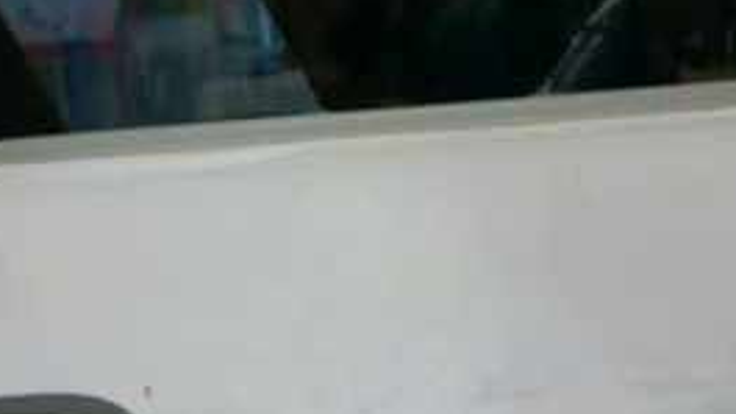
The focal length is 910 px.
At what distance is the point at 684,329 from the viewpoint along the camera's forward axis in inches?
28.37

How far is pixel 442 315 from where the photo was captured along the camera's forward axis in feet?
2.354

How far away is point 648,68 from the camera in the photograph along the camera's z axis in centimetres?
71.0

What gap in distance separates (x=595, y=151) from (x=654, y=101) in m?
0.067

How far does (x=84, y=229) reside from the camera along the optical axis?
70.2 cm

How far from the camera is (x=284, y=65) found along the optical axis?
2.330ft

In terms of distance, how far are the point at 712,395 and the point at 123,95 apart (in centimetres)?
53.0

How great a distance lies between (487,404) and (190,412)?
241 millimetres

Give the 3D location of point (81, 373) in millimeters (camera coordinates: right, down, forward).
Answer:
(-233, 135, 729)

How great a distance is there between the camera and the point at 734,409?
737 mm

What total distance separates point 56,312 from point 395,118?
1.022ft

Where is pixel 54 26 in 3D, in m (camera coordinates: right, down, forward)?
(-0.249, -0.143, 0.703)

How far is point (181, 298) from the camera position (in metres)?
0.714

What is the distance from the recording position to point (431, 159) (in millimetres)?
690

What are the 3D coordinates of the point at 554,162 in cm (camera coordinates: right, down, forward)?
(14.1, -3.4, 69.1)

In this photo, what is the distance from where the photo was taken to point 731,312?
0.718 meters

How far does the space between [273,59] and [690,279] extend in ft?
1.209

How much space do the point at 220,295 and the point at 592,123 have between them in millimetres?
317
